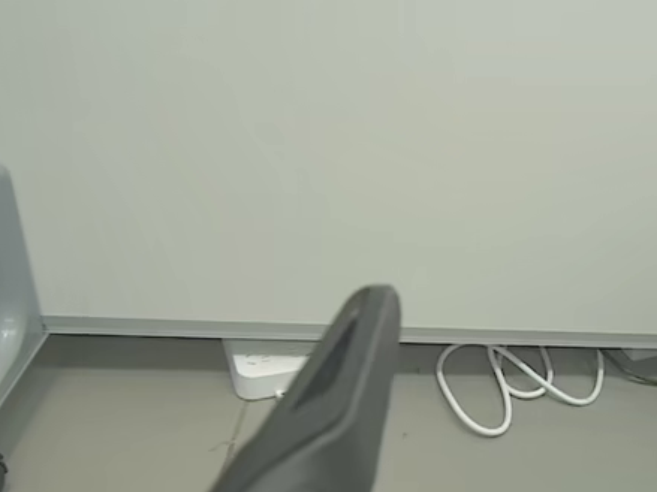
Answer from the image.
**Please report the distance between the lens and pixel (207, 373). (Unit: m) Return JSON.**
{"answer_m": 0.865}

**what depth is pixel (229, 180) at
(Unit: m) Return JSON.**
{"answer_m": 0.725}

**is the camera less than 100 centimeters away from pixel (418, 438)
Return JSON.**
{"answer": true}

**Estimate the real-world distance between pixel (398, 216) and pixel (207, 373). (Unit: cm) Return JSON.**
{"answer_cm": 29.0}

